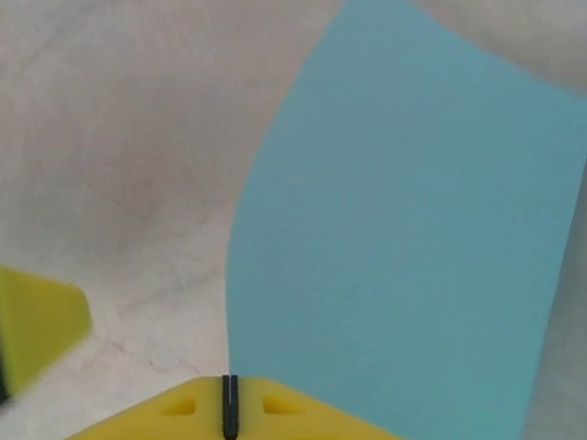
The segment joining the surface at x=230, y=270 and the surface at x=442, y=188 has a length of 10.2 cm.
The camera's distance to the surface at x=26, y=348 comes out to 14.6 cm.
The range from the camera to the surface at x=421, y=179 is 23.2 cm.
